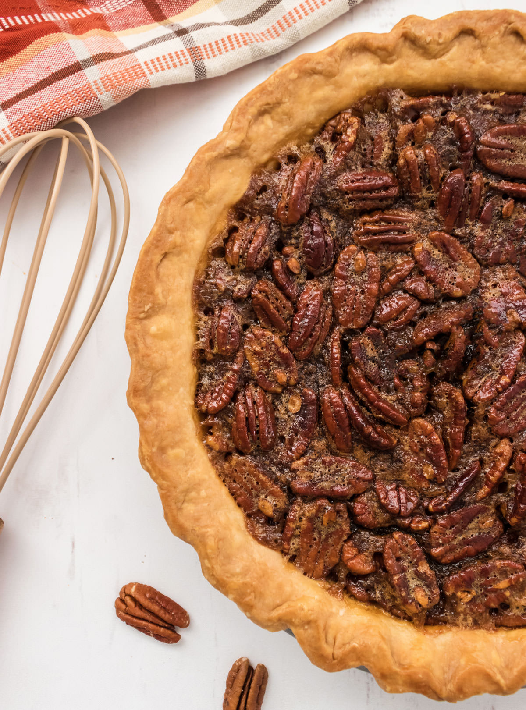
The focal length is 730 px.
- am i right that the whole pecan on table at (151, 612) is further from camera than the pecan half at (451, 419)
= yes
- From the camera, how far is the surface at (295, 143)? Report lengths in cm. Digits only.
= 26.8
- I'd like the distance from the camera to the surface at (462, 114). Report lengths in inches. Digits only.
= 10.4
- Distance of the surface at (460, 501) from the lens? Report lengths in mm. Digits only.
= 267
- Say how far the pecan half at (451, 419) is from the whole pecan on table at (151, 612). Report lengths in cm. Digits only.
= 14.7
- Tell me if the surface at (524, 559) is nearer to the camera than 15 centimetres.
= no
